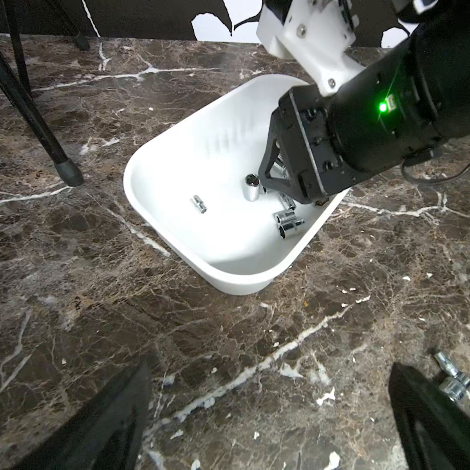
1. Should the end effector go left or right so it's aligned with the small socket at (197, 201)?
Left
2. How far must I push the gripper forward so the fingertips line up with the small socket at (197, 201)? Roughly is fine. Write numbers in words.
Twenty centimetres
